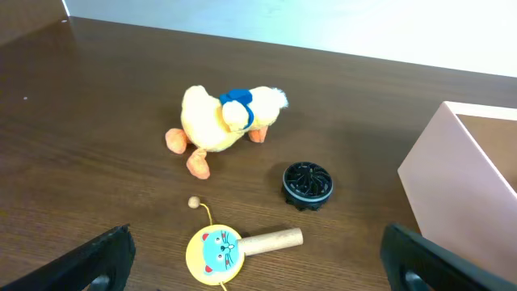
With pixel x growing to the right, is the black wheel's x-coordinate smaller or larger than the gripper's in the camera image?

Larger

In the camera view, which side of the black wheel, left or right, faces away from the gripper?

Right

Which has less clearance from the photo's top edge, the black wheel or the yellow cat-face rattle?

The black wheel

